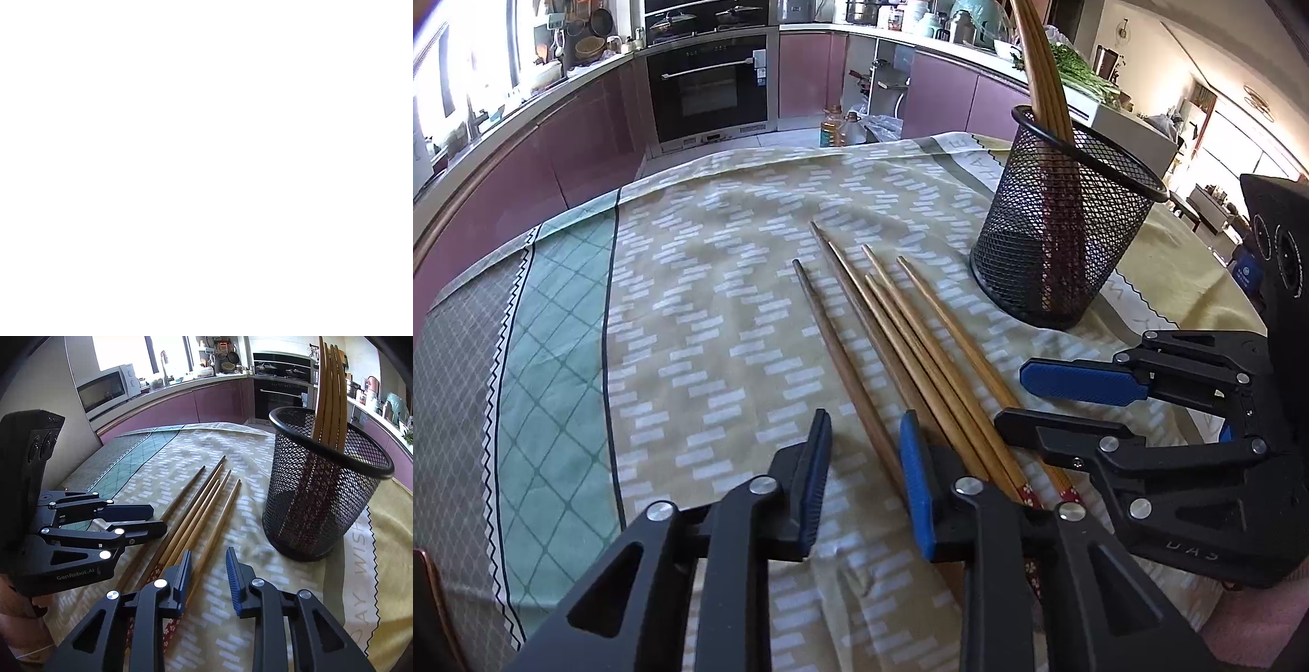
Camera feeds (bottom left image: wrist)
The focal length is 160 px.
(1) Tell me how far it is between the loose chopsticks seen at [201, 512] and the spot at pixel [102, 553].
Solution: 10.1 cm
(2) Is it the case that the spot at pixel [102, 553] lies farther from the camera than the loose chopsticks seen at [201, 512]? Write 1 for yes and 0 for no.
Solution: 0
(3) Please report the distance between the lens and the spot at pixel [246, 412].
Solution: 190.4 cm
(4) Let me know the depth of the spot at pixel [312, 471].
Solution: 6.5 cm
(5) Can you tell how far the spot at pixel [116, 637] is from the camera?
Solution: 4.4 cm
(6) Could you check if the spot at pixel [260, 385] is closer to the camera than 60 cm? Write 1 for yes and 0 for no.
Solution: 0
